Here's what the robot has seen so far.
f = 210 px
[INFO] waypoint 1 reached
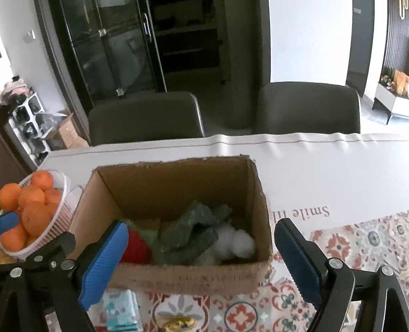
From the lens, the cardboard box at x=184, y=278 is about 7.3 inches away.
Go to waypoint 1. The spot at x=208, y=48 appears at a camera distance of 106.2 inches.
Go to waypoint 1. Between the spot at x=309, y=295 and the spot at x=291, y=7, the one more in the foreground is the spot at x=309, y=295.
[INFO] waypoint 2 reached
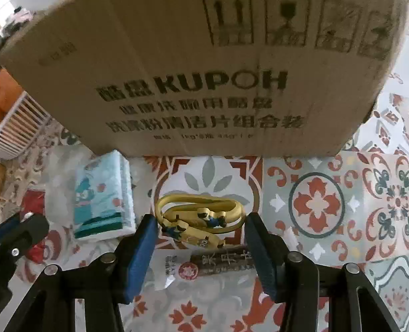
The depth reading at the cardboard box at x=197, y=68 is 3.4 inches.
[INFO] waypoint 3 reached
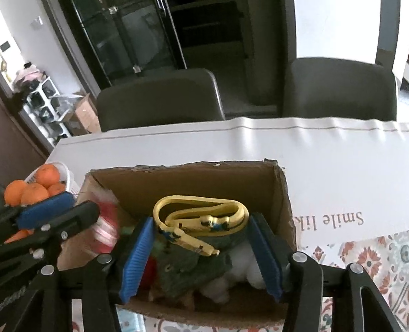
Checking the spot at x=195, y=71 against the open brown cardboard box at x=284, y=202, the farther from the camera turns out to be the spot at x=195, y=71.
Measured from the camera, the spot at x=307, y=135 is 15.8 inches away.
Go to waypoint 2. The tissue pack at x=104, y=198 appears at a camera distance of 5.9 inches.
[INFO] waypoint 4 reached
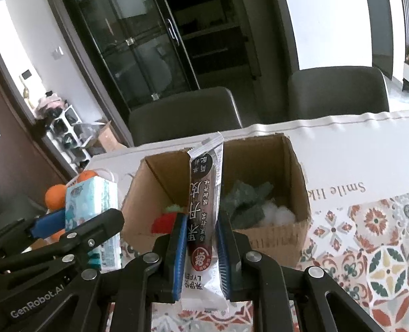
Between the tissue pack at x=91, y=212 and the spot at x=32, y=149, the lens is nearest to the tissue pack at x=91, y=212.
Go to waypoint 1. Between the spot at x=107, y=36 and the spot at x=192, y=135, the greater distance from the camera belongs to the spot at x=107, y=36.
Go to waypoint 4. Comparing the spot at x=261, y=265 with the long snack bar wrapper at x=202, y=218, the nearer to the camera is the spot at x=261, y=265.
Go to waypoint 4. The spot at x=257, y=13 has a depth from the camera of 43.4 inches.
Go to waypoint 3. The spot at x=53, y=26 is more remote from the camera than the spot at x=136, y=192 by 26.2 inches.
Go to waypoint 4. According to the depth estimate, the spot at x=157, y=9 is 41.6 inches from the camera.
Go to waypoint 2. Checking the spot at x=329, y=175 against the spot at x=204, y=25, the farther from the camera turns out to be the spot at x=329, y=175.
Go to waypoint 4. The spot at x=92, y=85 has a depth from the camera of 55.6 inches.
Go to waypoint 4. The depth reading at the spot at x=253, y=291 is 2.5 inches.
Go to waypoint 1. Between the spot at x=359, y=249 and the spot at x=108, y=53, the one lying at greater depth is the spot at x=108, y=53.
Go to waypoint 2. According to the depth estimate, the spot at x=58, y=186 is 8.0 inches from the camera.
